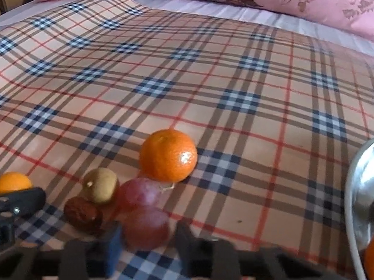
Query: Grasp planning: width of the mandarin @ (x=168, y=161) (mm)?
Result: 42 mm
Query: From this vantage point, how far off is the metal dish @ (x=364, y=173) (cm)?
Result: 16.0 cm
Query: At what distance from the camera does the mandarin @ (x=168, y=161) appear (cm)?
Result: 18.3 cm
